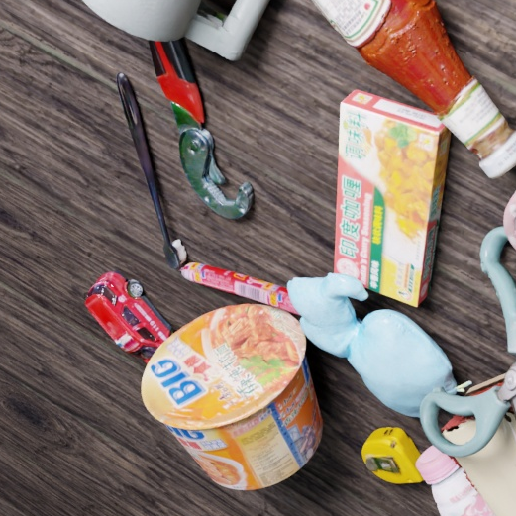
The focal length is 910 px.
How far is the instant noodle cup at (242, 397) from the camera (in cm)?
82.4
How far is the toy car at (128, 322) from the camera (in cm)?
90.9
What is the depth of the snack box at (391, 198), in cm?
67.9
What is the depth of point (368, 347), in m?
0.732
